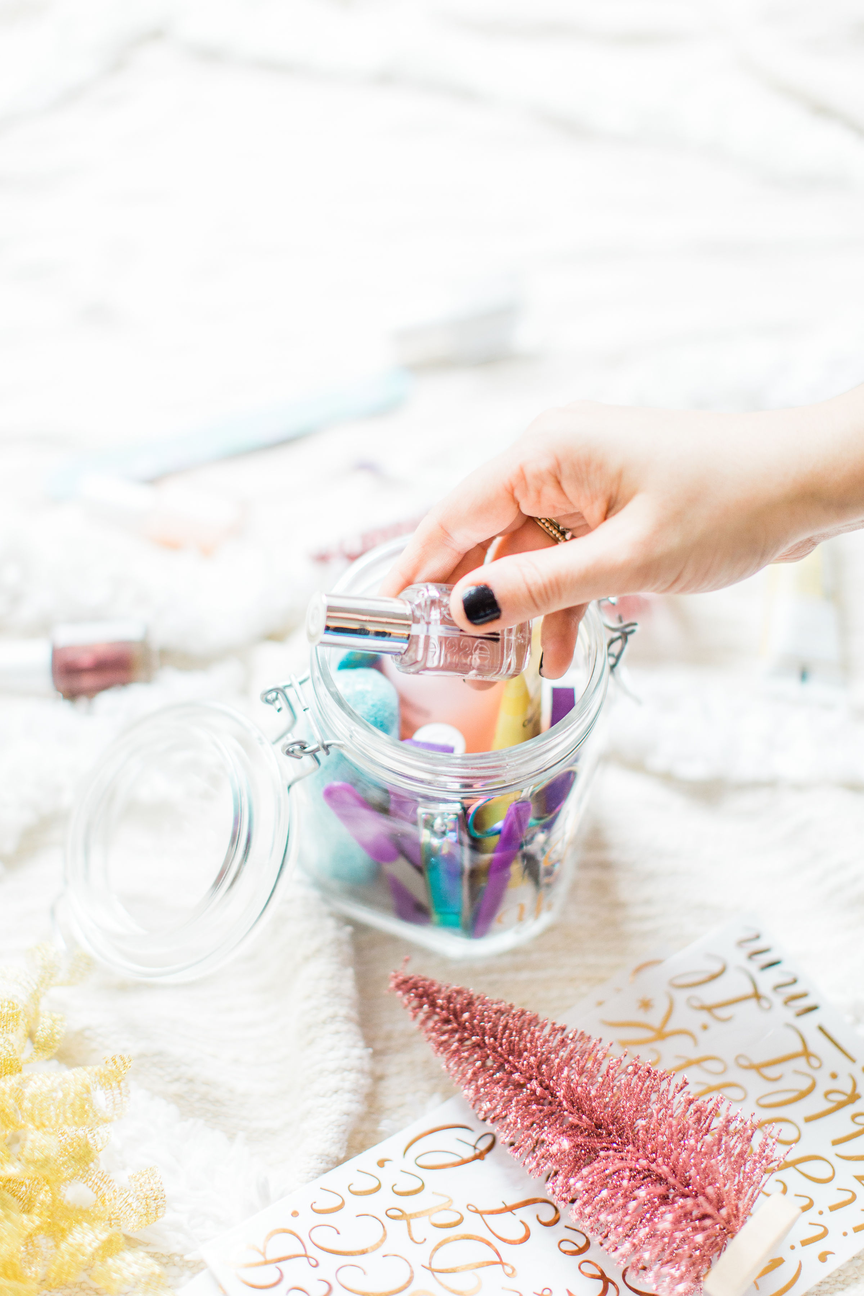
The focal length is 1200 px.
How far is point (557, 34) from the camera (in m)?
0.75
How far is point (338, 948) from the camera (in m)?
0.46
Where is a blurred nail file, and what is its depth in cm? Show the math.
Position in the image: (235, 433)
Endpoints: (45, 487), (408, 386)
Size in pixels = sqrt((408 - 45)^2 + (487 - 386)^2) = 377 px
Actual size ≈ 19.0 cm
Depth = focal length * actual size / size in pixels = 1200 * 19.0 / 377 = 60.5 cm
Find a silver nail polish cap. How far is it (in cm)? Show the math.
Position in the image: (359, 622)
Endpoints: (306, 618), (411, 626)
Size in pixels = sqrt((411 - 306)^2 + (626 - 618)^2) = 105 px
Actual size ≈ 3.3 cm
Depth = focal length * actual size / size in pixels = 1200 * 3.3 / 105 = 37.7 cm
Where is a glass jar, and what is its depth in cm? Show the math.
Position in the image: (293, 805)
Endpoints: (67, 859), (588, 782)
Size in pixels = sqrt((588 - 67)^2 + (859 - 782)^2) = 527 px
Actual size ≈ 19.0 cm
Depth = focal length * actual size / size in pixels = 1200 * 19.0 / 527 = 43.3 cm
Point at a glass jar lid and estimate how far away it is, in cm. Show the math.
Position in the image: (176, 842)
Endpoints: (127, 972), (231, 708)
Size in pixels = sqrt((231 - 127)^2 + (972 - 708)^2) = 284 px
Actual size ≈ 10.8 cm
Depth = focal length * actual size / size in pixels = 1200 * 10.8 / 284 = 45.6 cm
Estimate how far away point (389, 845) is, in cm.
42.8
